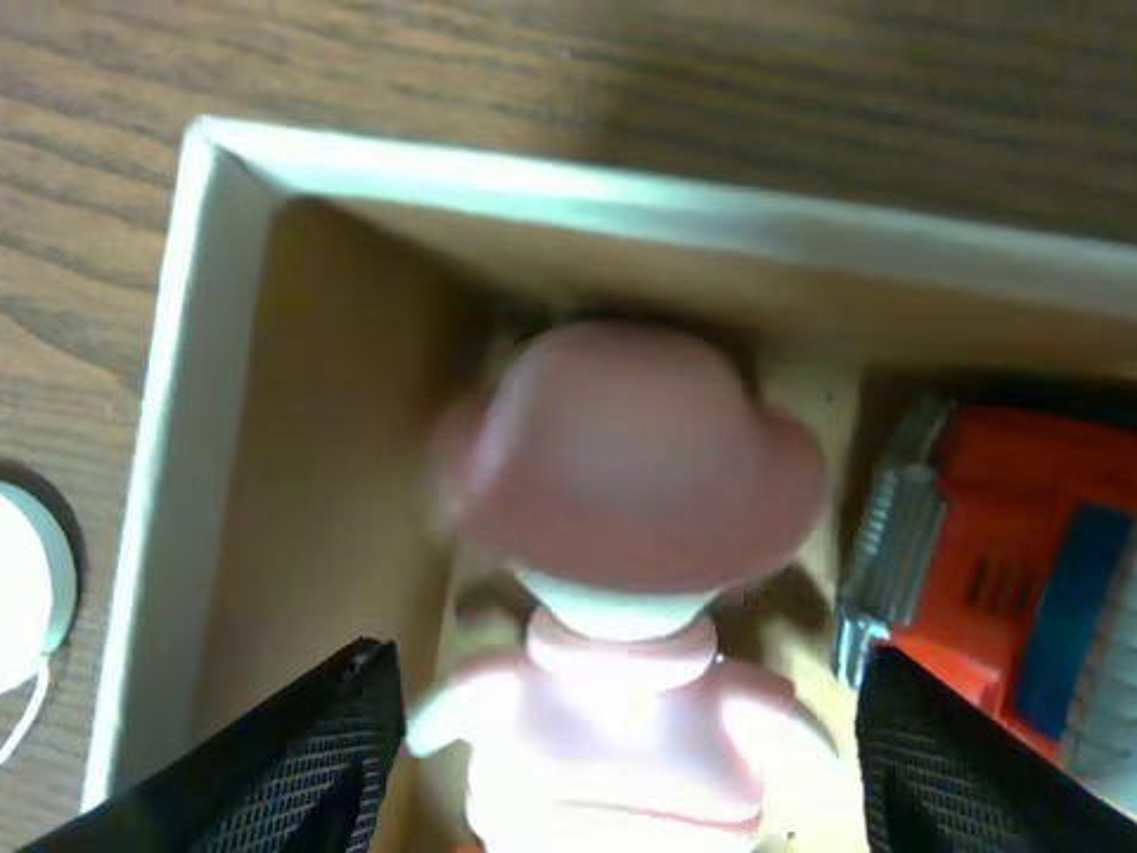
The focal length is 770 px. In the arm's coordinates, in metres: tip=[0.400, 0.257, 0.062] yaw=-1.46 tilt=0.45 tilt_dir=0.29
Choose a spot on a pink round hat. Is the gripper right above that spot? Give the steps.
Pink round hat: pixel (628, 475)
Where the gripper would land: (634, 645)
Error right in the picture ~ -0.001 m
Error up in the picture ~ 0.028 m
Picture right, in the arm's axes = (cos(yaw), sin(yaw)) = (cos(-1.46), sin(-1.46)) = (0.111, -0.994)
Picture up, in the arm's axes = (-sin(yaw), cos(yaw)) = (0.994, 0.111)
Move = error right * picture right + error up * picture up = -0.001 * (0.111, -0.994) + 0.028 * (0.994, 0.111) = (0.028, 0.004) m
Target = tip + move = (0.400, 0.257) + (0.028, 0.004) = (0.428, 0.261) m
Distance to move = sqrt(0.028**2 + 0.004**2) = 0.028 m
Lined up (within 0.02 m)? 0.028 >= 0.02, so no
